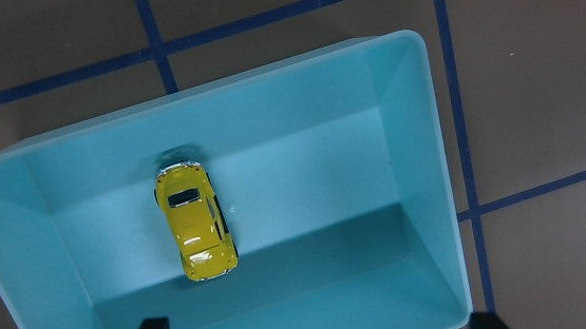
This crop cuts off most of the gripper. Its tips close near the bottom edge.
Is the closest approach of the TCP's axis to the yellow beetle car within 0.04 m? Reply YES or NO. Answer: NO
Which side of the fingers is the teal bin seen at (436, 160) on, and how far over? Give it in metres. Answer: right by 0.100 m
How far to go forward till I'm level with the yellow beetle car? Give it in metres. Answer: around 0.239 m
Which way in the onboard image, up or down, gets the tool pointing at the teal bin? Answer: up
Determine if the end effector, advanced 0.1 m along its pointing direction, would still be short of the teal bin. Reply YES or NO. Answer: YES
